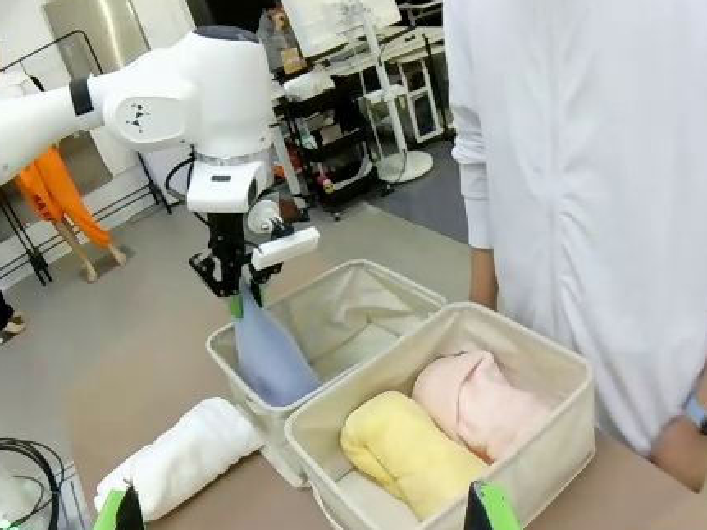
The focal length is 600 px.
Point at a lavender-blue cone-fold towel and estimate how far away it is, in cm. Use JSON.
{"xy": [273, 356], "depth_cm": 77.7}
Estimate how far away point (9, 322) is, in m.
3.513
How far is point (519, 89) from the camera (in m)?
0.578
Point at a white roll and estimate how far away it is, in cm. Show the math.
Location: (181, 460)
Edge pixels: (156, 438), (195, 495)
Apparent size = sqrt((195 - 156)**2 + (495 - 438)**2) = 69 px
Real size ~ 9.2 cm
Distance = focal length * real size / apparent size = 600 * 9.2 / 69 = 80.0 cm
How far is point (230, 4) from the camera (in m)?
4.095
